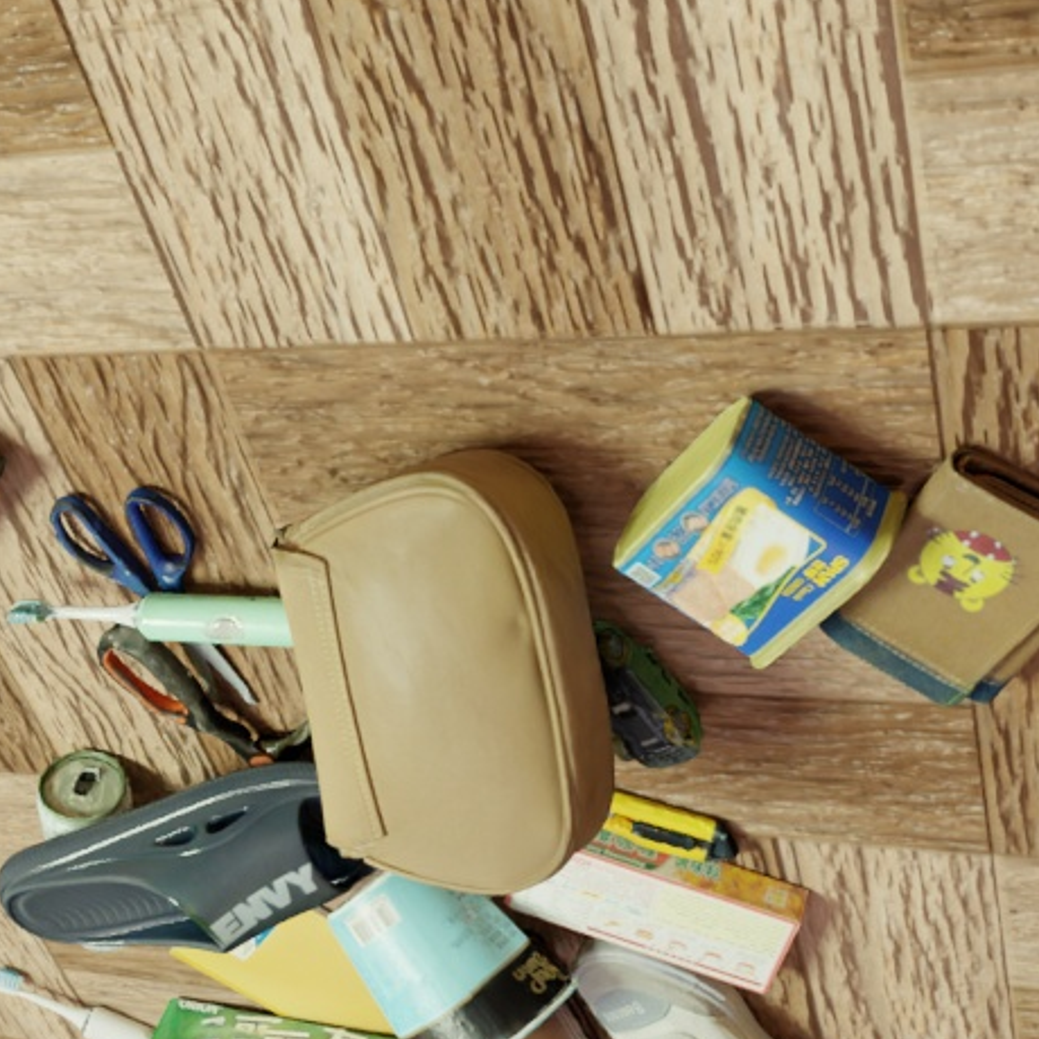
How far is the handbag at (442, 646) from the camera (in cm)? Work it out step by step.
Edges: (425, 460), (513, 893)
Actual size across the line of sight ≈ 21.0 cm
Size in the image = √((513 - 425)² + (893 - 460)²) = 442 px
Focal length ≈ 2070 px
Distance from the camera = focal length · actual size / size in the image = 2070 · 21.0 / 442 = 98.3 cm
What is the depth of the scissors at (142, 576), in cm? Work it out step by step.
Edges: (50, 513), (258, 701)
Actual size across the line of sight ≈ 15.3 cm
Size in the image = √((258 - 50)² + (701 - 513)²) = 280 px
Distance from the camera = focal length · actual size / size in the image = 2070 · 15.3 / 280 = 113.1 cm
